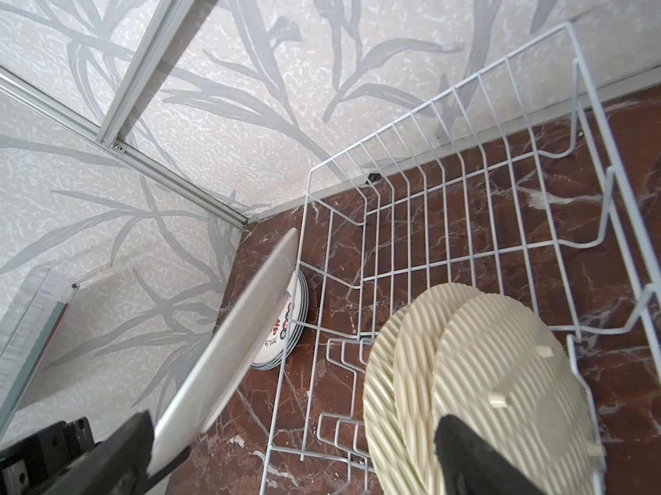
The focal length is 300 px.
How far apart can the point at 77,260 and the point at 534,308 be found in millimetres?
801

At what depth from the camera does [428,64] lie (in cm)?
41.9

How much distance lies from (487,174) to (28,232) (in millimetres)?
829

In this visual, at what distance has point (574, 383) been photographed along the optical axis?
0.268 metres

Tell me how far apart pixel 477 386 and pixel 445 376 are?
0.022 meters

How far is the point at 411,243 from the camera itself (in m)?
0.465

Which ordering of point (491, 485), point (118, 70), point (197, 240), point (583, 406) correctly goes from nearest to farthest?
point (491, 485) < point (583, 406) < point (118, 70) < point (197, 240)

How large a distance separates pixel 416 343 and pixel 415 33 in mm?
347

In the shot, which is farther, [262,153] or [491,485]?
[262,153]

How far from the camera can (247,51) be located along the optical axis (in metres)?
0.432

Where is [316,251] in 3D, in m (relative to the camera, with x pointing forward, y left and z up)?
(0.601, 0.032, -0.008)

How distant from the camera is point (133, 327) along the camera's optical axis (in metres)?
0.661

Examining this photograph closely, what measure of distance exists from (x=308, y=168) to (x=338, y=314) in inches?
11.91

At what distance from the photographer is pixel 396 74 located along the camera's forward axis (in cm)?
43.7

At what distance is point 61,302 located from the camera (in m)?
0.484

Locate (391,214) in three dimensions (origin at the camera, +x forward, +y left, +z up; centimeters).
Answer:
(51.4, -9.7, 5.1)

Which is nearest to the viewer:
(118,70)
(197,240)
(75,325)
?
(118,70)

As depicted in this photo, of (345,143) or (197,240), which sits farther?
(197,240)

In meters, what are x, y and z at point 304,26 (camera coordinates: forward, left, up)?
(0.393, 0.036, 0.266)

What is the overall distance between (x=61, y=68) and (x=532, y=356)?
0.793 m

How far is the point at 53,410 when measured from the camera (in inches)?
21.08

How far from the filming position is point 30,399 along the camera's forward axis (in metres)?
0.510

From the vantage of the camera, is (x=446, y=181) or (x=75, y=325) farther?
(x=75, y=325)
